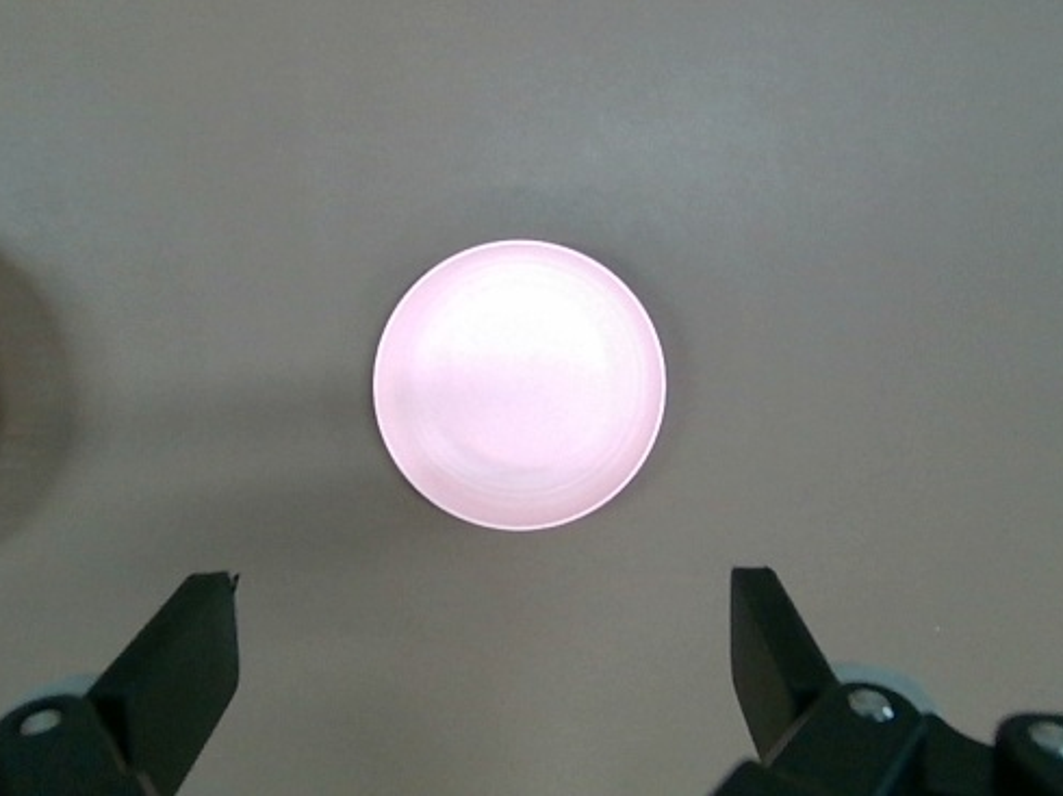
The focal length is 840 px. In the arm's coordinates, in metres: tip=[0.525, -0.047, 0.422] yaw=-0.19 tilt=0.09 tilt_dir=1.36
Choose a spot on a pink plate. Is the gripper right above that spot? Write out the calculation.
Pink plate: at (519, 387)
Spot straight below the gripper: (516, 350)
Gap right in the picture ~ 0.002 m
Gap up in the picture ~ -0.025 m
Picture right, in the arm's axes = (cos(yaw), sin(yaw)) = (cos(-0.19), sin(-0.19)) = (0.982, -0.189)
Picture up, in the arm's axes = (-sin(yaw), cos(yaw)) = (0.189, 0.982)
Move = gap right * picture right + gap up * picture up = 0.002 * (0.982, -0.189) + (-0.025) * (0.189, 0.982) = (-0.003, -0.025) m
Target = tip + move = (0.525, -0.047) + (-0.003, -0.025) = (0.522, -0.072) m
Length of the move = sqrt((-0.003)**2 + (-0.025)**2) = 0.025 m
Lined up (within 0.02 m)? 0.025 >= 0.02, so no
